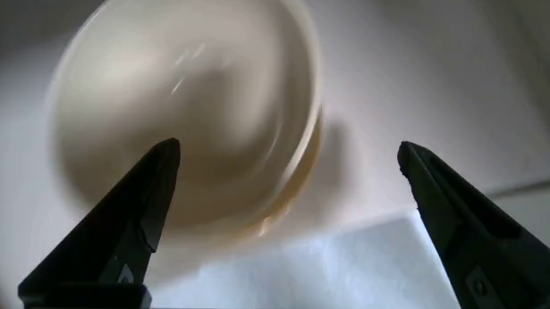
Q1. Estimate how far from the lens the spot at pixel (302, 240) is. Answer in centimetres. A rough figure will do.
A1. 18 cm

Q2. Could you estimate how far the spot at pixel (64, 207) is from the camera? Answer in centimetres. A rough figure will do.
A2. 22 cm

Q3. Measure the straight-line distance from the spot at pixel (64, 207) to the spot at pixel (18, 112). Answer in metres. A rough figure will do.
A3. 0.09 m

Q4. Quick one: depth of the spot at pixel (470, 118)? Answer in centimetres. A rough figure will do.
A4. 17 cm

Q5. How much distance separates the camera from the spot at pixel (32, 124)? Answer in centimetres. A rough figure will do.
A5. 24 cm

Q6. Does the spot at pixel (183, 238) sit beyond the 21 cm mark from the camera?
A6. No

